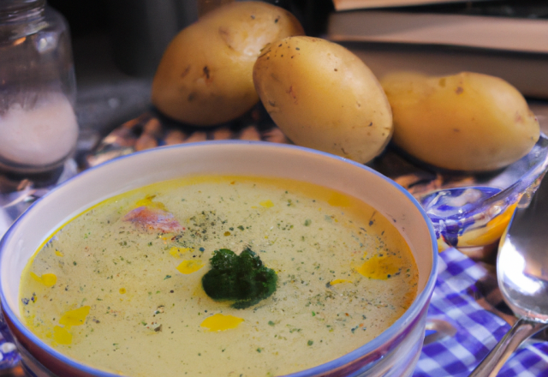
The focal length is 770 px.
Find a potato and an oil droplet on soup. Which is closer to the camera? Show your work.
Potato: at (460, 120), depth ≈ 39.6 cm
Oil droplet on soup: at (221, 322), depth ≈ 24.6 cm
Compare the depths: 24.6 < 39.6
Closer: oil droplet on soup
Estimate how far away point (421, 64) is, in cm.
45.1
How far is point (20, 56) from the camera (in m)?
0.413
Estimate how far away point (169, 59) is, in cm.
44.1
